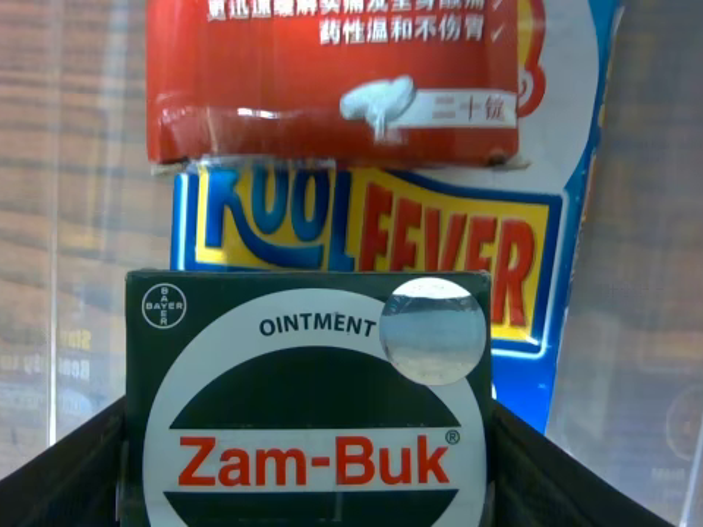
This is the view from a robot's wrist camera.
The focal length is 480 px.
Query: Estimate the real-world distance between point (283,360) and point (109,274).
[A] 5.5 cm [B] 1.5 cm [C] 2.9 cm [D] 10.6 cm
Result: [D] 10.6 cm
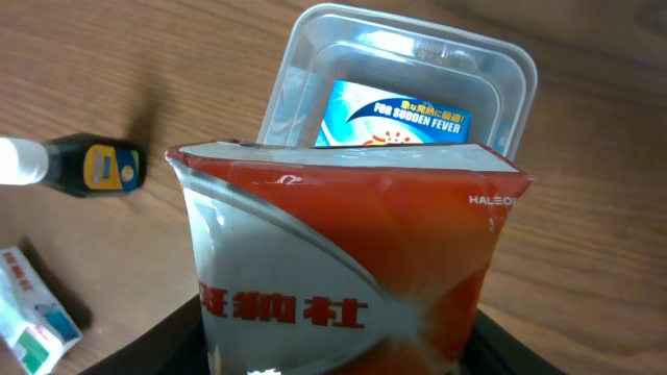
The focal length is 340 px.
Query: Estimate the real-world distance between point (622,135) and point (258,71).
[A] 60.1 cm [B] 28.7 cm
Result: [B] 28.7 cm
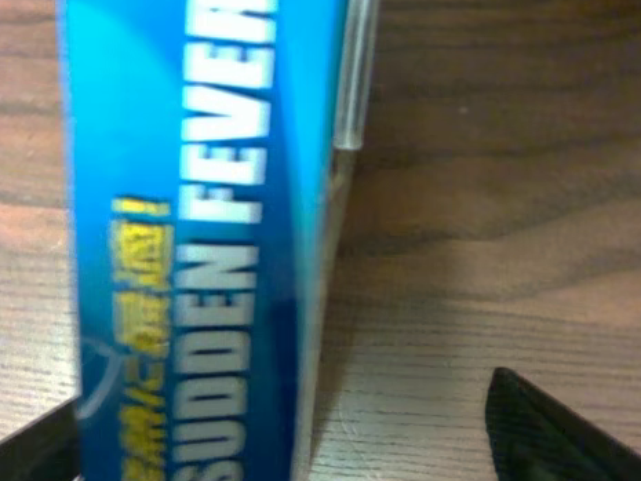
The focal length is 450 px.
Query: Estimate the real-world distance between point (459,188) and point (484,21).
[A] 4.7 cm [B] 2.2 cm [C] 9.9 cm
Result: [A] 4.7 cm
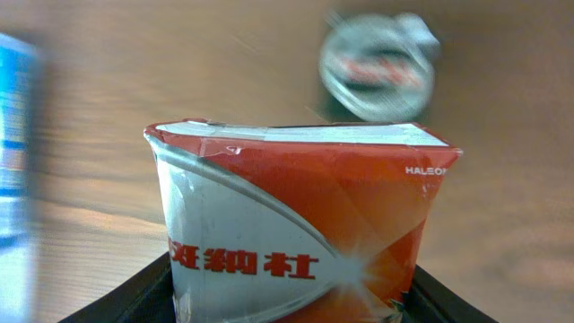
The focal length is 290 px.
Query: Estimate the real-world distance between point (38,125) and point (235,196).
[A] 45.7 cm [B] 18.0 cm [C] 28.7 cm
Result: [C] 28.7 cm
